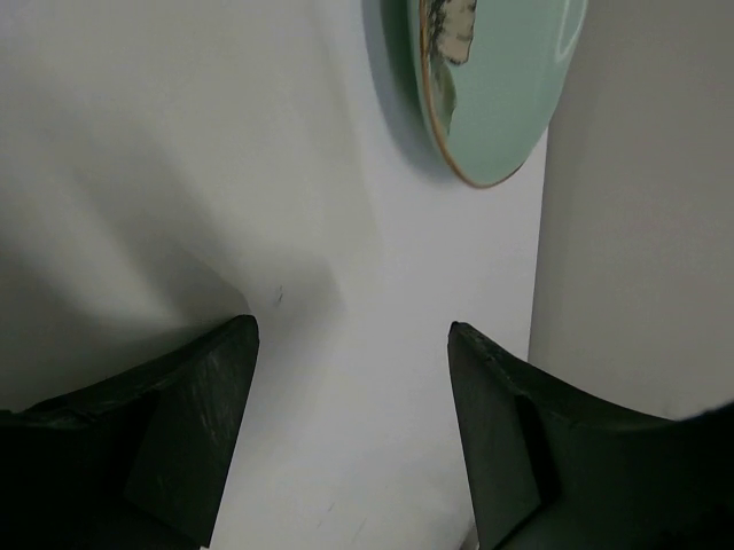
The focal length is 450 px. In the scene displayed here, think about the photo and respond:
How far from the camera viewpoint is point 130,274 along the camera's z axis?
11.0 cm

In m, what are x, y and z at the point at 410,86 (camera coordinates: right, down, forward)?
(0.017, -0.078, 0.182)

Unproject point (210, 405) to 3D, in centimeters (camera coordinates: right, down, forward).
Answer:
(-3.9, 3.1, 11.0)

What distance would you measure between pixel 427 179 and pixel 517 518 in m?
0.168

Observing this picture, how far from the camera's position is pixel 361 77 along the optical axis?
0.158 m

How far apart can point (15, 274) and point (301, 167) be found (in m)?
0.084

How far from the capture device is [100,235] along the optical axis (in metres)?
0.102

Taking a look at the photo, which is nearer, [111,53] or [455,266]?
[111,53]

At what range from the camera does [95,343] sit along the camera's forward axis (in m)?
0.109

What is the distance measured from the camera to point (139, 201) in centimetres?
10.7

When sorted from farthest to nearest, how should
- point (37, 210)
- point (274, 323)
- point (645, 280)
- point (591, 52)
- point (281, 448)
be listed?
point (645, 280)
point (591, 52)
point (281, 448)
point (274, 323)
point (37, 210)

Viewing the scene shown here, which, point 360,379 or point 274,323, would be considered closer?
point 274,323

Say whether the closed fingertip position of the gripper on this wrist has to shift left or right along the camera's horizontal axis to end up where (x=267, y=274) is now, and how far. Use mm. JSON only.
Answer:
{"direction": "left", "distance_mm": 27}

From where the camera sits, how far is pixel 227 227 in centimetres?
13.0

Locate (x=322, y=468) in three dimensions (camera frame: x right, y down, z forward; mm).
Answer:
(-22, 95, 226)

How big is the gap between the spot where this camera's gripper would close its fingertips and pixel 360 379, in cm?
8.8

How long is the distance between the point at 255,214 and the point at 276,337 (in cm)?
4.9

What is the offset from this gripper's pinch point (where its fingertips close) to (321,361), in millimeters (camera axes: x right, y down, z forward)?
(-14, 19, 45)

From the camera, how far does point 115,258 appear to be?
106 millimetres

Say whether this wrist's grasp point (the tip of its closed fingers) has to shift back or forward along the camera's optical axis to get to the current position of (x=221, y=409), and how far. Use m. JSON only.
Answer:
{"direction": "back", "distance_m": 0.031}

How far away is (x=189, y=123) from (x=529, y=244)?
14.45 inches

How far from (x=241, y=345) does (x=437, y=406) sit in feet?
0.808

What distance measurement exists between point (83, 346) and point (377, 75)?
0.425ft

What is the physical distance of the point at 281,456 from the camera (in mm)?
192

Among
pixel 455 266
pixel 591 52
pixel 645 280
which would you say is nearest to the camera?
pixel 455 266

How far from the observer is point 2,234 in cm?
8.7

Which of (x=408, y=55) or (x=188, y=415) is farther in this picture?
(x=408, y=55)
